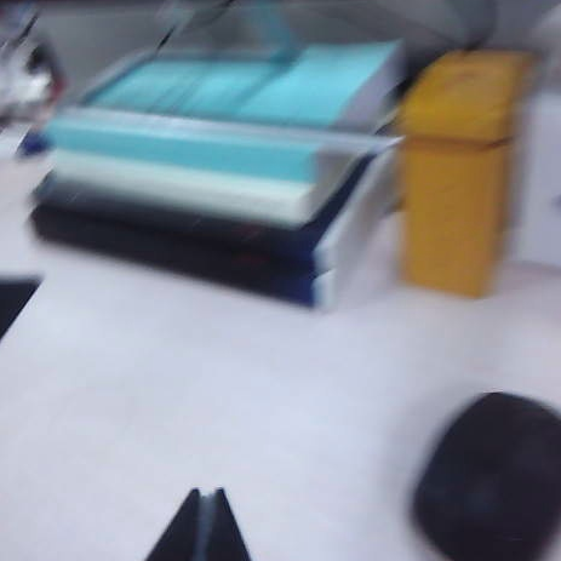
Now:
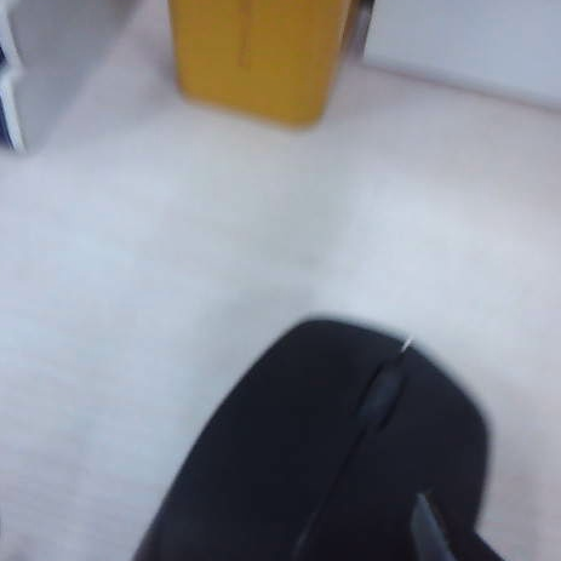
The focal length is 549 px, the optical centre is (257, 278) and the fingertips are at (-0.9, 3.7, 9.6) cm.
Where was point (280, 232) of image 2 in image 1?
[466, 351]
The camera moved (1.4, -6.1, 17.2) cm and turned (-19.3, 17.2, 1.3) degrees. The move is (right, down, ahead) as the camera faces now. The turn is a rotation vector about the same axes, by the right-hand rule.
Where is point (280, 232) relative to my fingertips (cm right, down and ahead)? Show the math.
Match in image 1: (466, 351)
Lens distortion: small
Corrected for the turn = (466, 351) rotated by (19.3, -17.2, -1.3) degrees = (292, 161)
Shift in y = 161 - 232 = -71 px
Pixels from centre = 161 - 278 = -117 px
Depth = (focal length · move down - pixels from centre · move ahead) / shift = (549 · (-6.1) - (-117) · 17.2) / (-71) = (-3348.9 - (-2012.4)) / (-71) = -1336.5 / (-71) = 18.8 cm
Right of the camera = (x - centre x) · depth / focal length = (280 - 257) · 18.8 / 549 = 0.8 cm
Down from the camera = (y - centre y) · depth / focal length = (232 - 278) · 18.8 / 549 = -1.6 cm
Offset = (right, down, depth) - fingertips = (0.8, -1.6, 18.8) - (-0.9, 3.7, 9.6) = (1.7, -5.3, 9.2) cm
Between the fingers? no
